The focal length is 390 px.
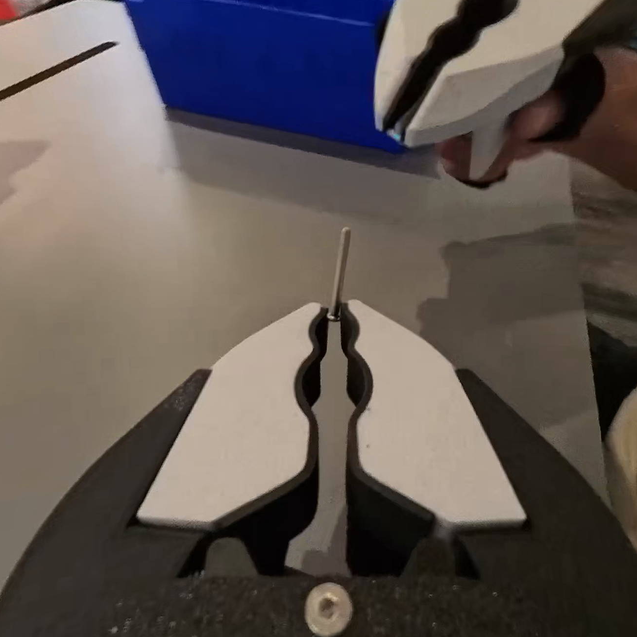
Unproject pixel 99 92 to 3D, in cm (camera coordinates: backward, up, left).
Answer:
(-46.2, 24.9, 24.2)

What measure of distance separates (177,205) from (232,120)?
0.154 m

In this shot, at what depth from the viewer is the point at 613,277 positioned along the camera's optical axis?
4.450ft

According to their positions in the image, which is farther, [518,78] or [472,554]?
[518,78]

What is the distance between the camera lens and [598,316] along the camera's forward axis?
122.8 centimetres

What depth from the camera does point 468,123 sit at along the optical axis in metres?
0.133

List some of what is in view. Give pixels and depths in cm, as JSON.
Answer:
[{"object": "grey table", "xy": [78, 272], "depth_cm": 27.8}, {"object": "blue plastic bin", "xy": [267, 48], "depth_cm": 35.6}]

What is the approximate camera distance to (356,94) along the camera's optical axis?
1.185 ft

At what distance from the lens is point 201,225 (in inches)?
12.38

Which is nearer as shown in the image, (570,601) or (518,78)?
(570,601)

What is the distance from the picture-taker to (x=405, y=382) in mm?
90

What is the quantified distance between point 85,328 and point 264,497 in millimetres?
225

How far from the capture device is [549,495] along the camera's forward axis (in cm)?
6.4

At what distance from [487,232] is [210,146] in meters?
0.270

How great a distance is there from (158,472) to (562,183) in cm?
42.8

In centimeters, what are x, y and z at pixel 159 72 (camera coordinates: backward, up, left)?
(-41.3, 24.4, 15.7)

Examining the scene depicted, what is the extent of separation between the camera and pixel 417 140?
133 millimetres

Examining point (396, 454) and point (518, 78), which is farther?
point (518, 78)
